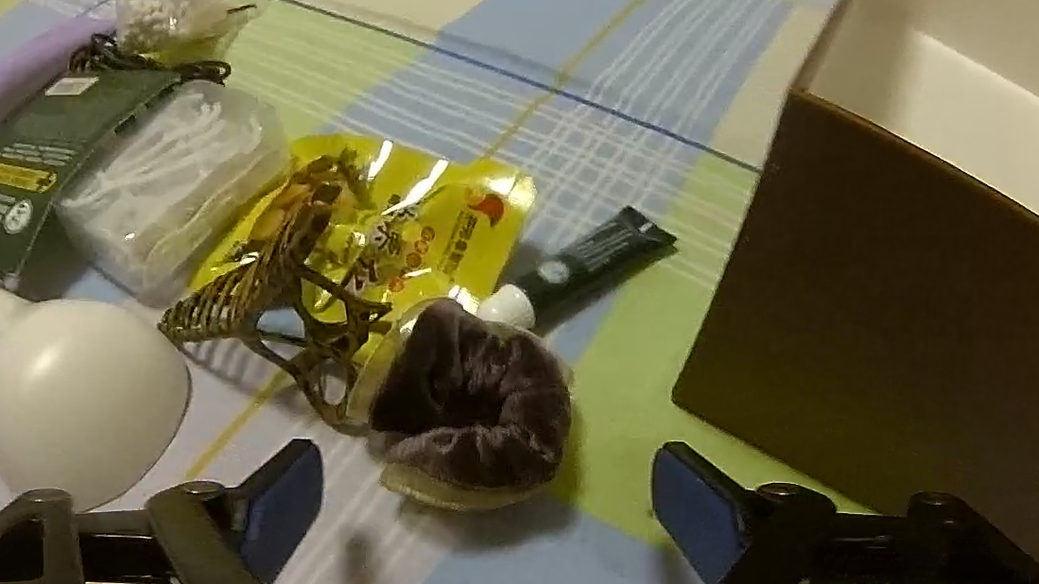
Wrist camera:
How far is the brown box at x=984, y=281 away from the dark brown scrunchie at x=475, y=400? Measure in centimetres. A rough figure will do. Reply in plain English.
Answer:
The vector from the brown box at x=984, y=281 to the dark brown scrunchie at x=475, y=400 has a length of 12 cm.
What width must the gripper clear to close on the dark brown scrunchie? Measure in centimetres. A rough figure will do. Reply in plain English.
Answer:
The breadth of the dark brown scrunchie is about 5 cm.
